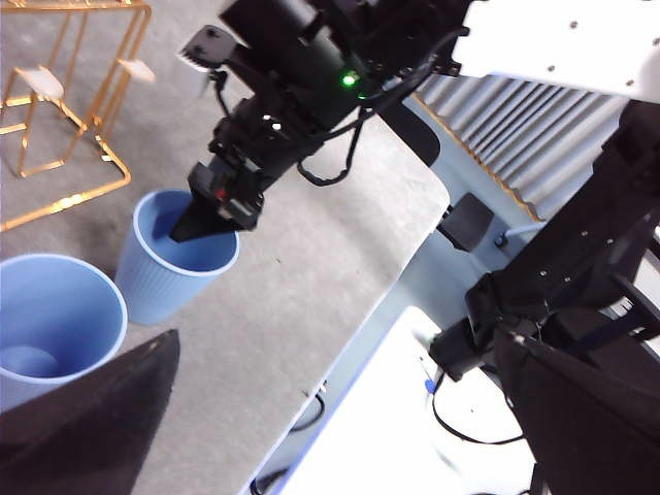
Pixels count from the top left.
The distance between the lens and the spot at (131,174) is 51.0 cm.
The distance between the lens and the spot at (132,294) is 38.3 cm.
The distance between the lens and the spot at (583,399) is 9.4 cm.
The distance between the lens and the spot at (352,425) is 49.4 cm.
